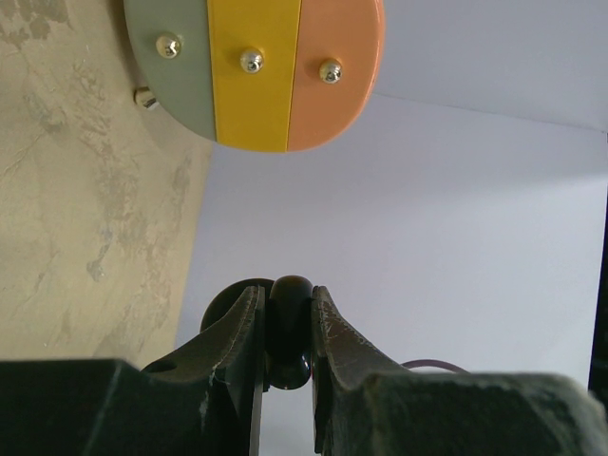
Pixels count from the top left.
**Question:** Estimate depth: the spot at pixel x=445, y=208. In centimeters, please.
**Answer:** In camera coordinates, the spot at pixel x=445, y=208 has a depth of 82.7 centimeters.

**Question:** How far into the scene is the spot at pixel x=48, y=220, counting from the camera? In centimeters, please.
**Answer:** The range from the camera to the spot at pixel x=48, y=220 is 29.8 centimeters.

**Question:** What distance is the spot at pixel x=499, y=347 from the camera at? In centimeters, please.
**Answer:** The depth of the spot at pixel x=499, y=347 is 79.6 centimeters.

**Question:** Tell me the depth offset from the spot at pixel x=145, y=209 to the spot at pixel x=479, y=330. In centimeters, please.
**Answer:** How much farther the spot at pixel x=479, y=330 is than the spot at pixel x=145, y=209 from the camera: 30.9 centimeters.

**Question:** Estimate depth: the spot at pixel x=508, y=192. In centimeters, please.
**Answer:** The spot at pixel x=508, y=192 lies at roughly 84.9 centimeters from the camera.

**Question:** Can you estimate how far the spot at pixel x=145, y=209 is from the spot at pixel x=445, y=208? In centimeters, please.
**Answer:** The Euclidean distance from the spot at pixel x=445, y=208 to the spot at pixel x=145, y=209 measures 62.3 centimeters.

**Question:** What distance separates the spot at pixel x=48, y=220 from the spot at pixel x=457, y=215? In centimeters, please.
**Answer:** The estimated distance from the spot at pixel x=457, y=215 to the spot at pixel x=48, y=220 is 76.2 centimeters.

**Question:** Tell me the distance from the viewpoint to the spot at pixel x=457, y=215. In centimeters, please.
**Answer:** The camera sees the spot at pixel x=457, y=215 at a depth of 82.8 centimeters.

